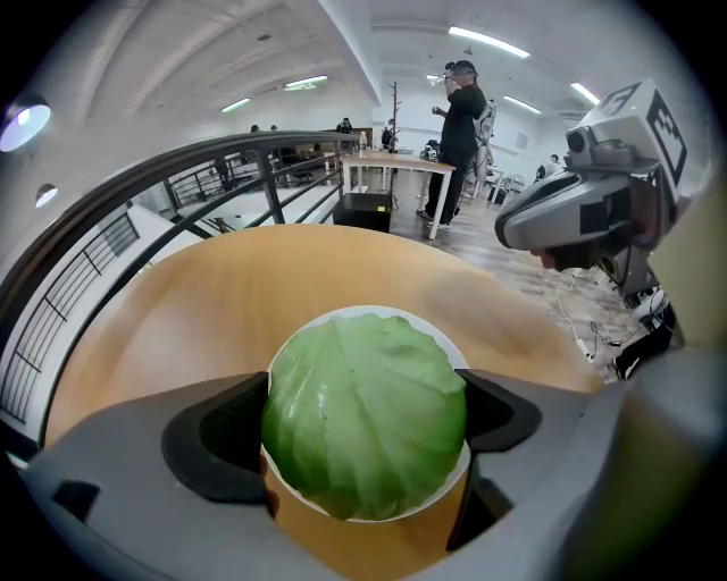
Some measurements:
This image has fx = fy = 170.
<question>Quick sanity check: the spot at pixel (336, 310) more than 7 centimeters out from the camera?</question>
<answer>Yes.</answer>
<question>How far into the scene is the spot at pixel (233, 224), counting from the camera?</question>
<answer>Approximately 358.0 centimeters.</answer>
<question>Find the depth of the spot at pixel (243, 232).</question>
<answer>Close to 28.1 centimeters.</answer>
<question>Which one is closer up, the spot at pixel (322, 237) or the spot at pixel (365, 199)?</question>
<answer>The spot at pixel (322, 237) is nearer.</answer>
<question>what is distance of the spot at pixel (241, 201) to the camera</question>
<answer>Approximately 318.2 centimeters.</answer>
